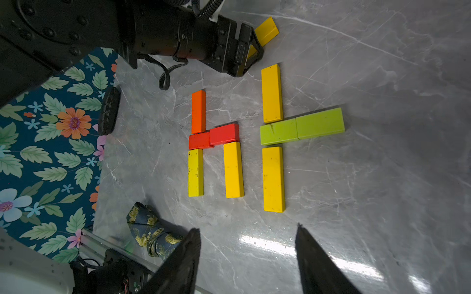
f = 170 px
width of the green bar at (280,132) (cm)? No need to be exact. About 3 cm, judging by the image.
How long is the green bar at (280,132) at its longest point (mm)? I'd guess 57 mm.
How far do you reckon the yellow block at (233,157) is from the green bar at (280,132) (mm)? 93 mm
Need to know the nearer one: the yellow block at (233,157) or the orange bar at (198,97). The yellow block sits closer.
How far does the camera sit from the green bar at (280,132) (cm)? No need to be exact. 26 cm, roughly.
